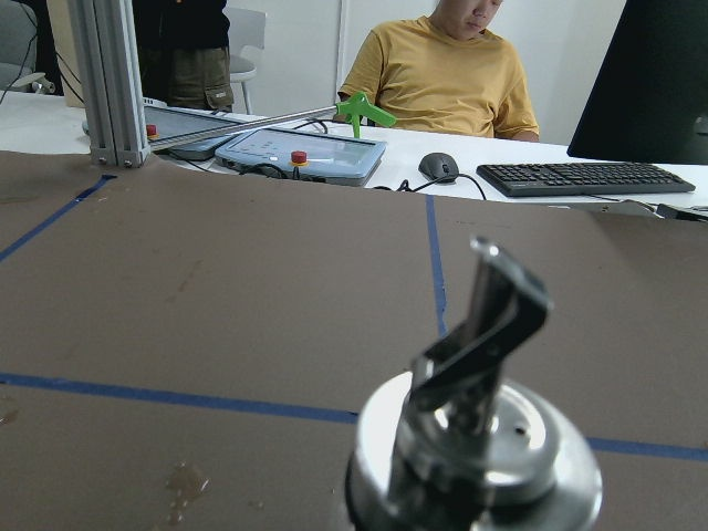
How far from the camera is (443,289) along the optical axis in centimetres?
47.5

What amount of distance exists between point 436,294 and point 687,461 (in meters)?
0.221

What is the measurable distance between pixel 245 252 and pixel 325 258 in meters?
0.079

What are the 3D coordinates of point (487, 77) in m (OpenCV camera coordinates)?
(0.378, -0.532, 1.465)

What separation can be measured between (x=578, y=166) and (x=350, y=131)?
1.688ft

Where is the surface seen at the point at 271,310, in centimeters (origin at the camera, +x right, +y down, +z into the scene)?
(-7.0, 3.9, 42.5)

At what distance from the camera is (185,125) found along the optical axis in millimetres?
1096

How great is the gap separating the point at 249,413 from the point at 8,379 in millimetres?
161

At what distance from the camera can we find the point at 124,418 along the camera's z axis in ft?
1.033

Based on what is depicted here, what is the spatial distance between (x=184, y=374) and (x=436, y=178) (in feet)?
2.473

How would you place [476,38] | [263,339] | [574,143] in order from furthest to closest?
[476,38] > [574,143] > [263,339]

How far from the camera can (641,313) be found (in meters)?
0.468

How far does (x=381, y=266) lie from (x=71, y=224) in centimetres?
32.0

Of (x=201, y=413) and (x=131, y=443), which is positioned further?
(x=201, y=413)

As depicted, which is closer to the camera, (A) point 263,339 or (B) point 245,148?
(A) point 263,339

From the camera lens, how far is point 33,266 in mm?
452

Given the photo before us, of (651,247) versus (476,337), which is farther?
(651,247)

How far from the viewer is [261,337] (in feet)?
1.288

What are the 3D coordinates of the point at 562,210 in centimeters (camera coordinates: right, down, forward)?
(27.0, -6.9, 66.7)

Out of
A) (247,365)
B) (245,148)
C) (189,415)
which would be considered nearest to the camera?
(189,415)

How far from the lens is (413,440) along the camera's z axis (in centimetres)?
16.4

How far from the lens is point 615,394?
0.371 m

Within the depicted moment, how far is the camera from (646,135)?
0.742 m
